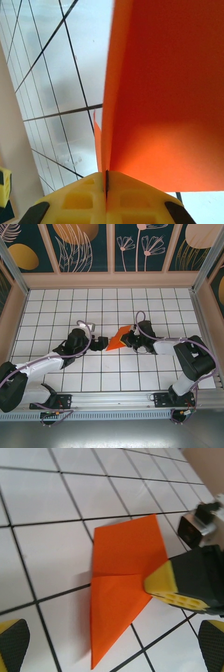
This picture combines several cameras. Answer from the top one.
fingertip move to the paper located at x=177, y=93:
4 cm right; 4 cm up; 3 cm forward
